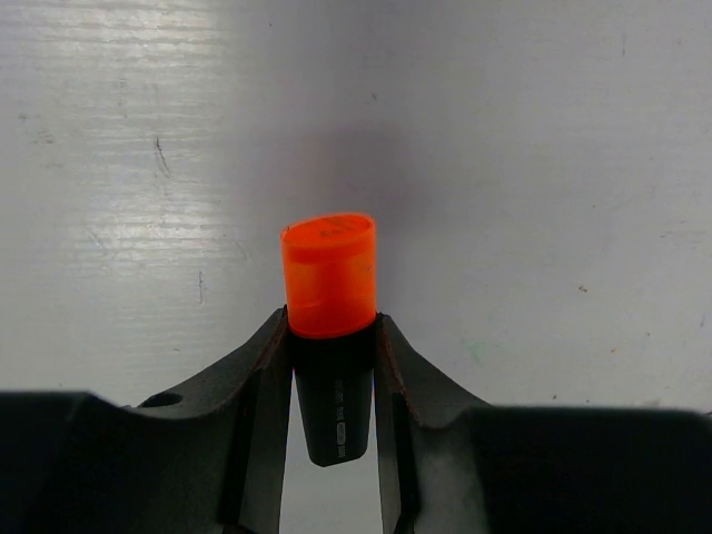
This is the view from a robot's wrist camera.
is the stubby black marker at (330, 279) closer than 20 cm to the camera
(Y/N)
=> Y.
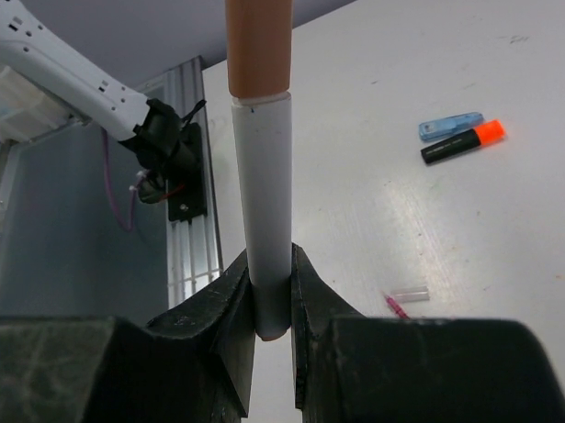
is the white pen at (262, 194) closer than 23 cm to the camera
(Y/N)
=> Y.
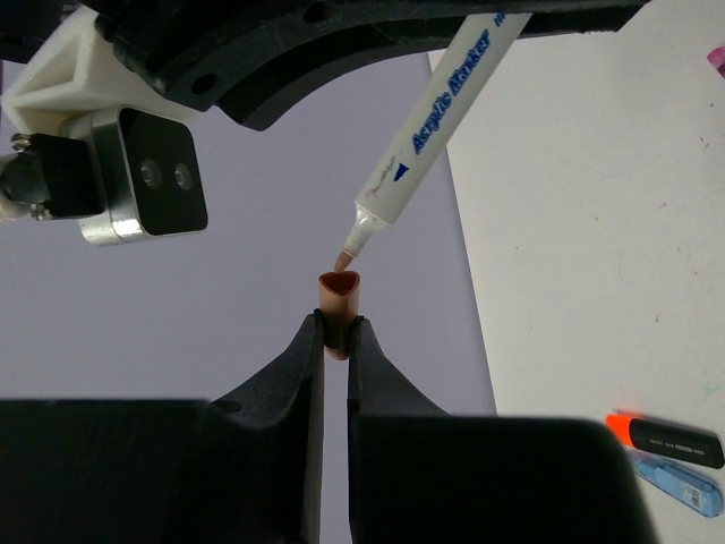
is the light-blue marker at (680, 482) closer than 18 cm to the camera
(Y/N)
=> N.
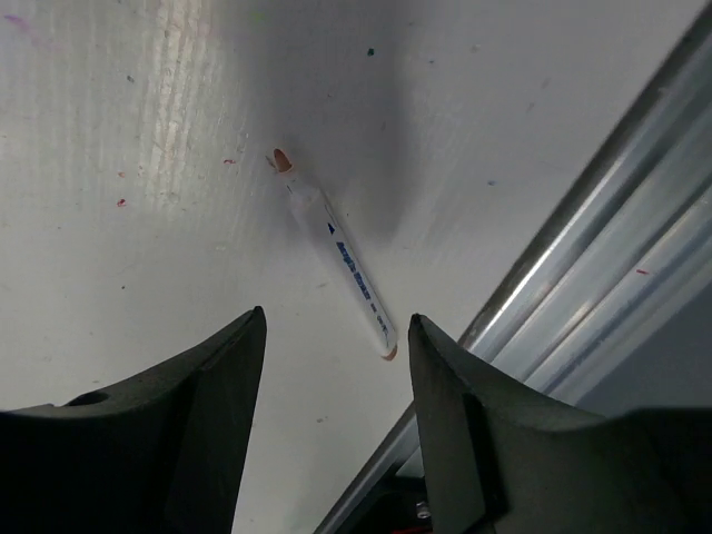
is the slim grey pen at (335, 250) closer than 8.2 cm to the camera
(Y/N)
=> N.
